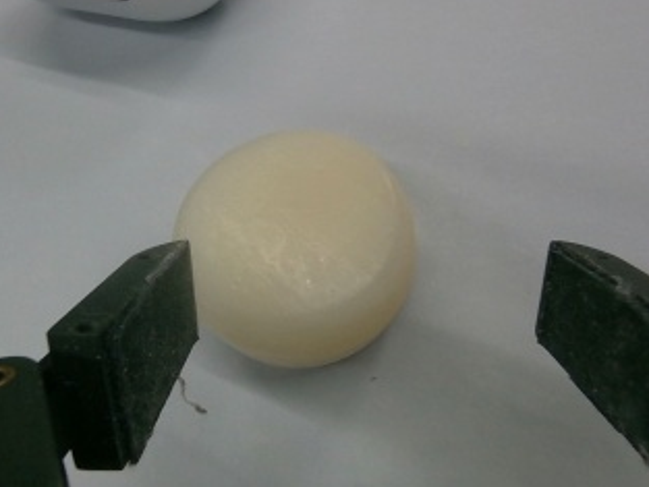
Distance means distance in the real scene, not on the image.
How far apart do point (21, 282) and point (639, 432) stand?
7.26 inches

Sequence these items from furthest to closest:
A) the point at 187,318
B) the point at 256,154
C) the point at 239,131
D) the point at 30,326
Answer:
1. the point at 239,131
2. the point at 30,326
3. the point at 256,154
4. the point at 187,318

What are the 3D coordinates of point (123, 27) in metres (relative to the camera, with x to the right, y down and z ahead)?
(-0.101, -0.108, 0.226)

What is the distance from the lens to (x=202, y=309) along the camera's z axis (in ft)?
0.381

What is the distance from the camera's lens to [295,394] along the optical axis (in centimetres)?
12.9

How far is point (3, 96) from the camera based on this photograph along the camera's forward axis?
0.217 m

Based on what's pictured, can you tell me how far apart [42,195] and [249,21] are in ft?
0.391

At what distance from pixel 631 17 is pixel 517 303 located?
0.131 metres

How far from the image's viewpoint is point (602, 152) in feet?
0.489

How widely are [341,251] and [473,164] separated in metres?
0.071

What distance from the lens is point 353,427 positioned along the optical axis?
0.122 metres

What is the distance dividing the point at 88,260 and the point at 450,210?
0.422ft

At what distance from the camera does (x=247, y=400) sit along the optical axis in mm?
130

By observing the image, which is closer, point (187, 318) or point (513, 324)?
point (187, 318)

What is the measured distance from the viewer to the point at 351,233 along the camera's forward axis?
4.41 inches

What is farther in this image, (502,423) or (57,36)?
(57,36)

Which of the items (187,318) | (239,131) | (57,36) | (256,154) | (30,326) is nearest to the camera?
(187,318)

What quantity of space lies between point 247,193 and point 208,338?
51 mm

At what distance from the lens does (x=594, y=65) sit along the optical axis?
0.544 feet

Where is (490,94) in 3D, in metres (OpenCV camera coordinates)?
(0.062, -0.056, 0.167)

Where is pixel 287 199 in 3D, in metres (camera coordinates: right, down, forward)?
(-0.010, -0.011, 0.117)

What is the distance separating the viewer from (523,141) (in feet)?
0.511

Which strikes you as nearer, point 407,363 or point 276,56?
point 407,363
